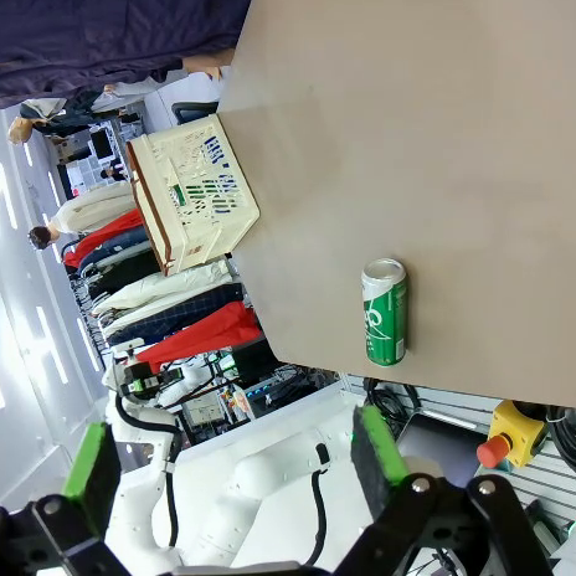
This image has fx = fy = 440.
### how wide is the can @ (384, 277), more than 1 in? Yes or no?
Yes.

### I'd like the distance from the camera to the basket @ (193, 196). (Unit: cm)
88 cm from the camera.

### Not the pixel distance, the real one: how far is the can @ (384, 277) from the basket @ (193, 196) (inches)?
19 in

